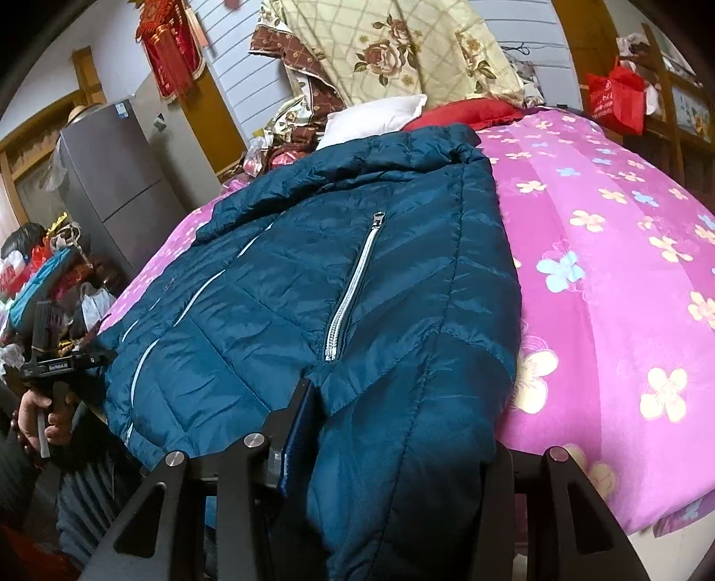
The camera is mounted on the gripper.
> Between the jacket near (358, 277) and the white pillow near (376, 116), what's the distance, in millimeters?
854
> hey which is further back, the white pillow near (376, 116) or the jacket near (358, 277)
white pillow
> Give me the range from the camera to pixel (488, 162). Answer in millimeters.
255
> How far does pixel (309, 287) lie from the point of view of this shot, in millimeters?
185
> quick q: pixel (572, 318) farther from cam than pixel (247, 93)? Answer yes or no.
no
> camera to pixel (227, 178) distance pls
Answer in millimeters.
1157
